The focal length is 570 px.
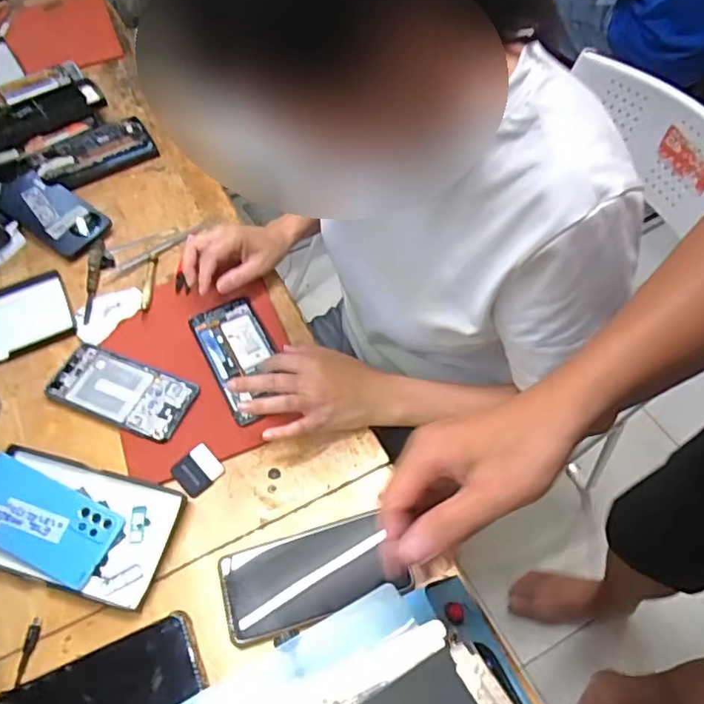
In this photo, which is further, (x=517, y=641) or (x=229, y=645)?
(x=517, y=641)

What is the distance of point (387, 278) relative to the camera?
562 millimetres

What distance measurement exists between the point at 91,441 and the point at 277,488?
195mm

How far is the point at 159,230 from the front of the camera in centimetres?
73.6

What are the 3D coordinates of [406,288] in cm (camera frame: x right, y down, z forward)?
(5.3, -6.1, 55.2)

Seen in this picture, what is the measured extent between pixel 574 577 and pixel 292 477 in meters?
0.801

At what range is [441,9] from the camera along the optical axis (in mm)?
411

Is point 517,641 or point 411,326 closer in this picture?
point 411,326

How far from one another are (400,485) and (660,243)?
639mm

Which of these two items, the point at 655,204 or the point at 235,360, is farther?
the point at 655,204

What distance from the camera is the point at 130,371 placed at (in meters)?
0.619

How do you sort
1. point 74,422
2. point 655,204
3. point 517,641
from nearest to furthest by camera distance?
point 74,422 → point 655,204 → point 517,641

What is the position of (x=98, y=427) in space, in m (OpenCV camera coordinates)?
(-0.260, 0.077, 0.585)

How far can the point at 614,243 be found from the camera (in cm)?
45.4

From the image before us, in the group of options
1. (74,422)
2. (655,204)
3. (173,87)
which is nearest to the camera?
(173,87)

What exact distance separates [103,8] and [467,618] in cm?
103.9

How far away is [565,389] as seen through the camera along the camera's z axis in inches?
13.61

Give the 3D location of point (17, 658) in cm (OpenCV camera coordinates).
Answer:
(-28.0, 25.6, 47.5)

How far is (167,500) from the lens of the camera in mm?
546

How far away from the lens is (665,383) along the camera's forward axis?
364mm

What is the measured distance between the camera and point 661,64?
1.145 metres

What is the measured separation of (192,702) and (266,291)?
0.443 m

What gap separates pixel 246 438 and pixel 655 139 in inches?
25.86
